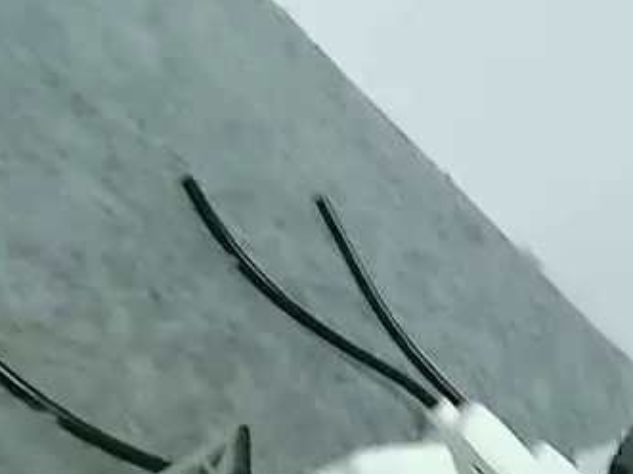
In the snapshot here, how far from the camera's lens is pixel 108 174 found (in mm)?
289

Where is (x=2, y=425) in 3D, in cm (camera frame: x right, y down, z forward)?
(-7.6, 4.6, 20.8)

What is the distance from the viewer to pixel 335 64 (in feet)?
1.526

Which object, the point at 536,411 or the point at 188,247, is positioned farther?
the point at 536,411

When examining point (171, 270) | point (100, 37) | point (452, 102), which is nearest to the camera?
point (171, 270)

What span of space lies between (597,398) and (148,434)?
315mm

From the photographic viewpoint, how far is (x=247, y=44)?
407 millimetres

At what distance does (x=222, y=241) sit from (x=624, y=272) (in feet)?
0.966

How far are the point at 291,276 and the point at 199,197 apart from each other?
1.87 inches

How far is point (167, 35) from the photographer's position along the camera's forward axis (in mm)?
362

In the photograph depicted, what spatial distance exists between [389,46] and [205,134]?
15.3 centimetres

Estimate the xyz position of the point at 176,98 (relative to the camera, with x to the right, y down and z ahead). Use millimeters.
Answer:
(-54, -53, 341)

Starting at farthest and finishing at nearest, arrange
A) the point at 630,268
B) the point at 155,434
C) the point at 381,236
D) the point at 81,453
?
the point at 630,268
the point at 381,236
the point at 155,434
the point at 81,453

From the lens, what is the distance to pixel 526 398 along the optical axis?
0.414 meters

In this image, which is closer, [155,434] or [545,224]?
[155,434]

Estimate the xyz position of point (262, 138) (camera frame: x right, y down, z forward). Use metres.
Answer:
(-0.023, -0.042, 0.371)

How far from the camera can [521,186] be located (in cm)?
48.9

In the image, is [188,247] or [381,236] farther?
[381,236]

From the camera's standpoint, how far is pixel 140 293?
26.9 centimetres

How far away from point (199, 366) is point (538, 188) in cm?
28.1

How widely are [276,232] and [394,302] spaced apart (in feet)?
0.225

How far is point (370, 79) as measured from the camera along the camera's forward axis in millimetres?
467

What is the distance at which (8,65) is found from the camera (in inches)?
11.17
